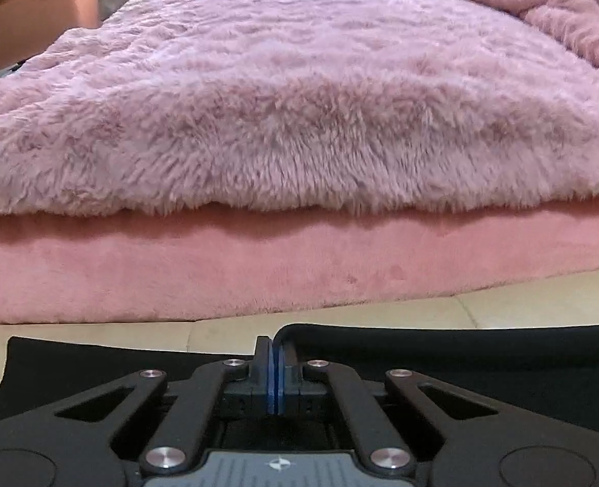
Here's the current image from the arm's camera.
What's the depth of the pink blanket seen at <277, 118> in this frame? About 252 mm.
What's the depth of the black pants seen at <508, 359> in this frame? About 201 mm.
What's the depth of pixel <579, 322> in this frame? About 233 mm.
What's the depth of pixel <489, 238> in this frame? About 287 mm.
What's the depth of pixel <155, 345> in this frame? About 236 mm.
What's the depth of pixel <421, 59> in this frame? About 296 mm.
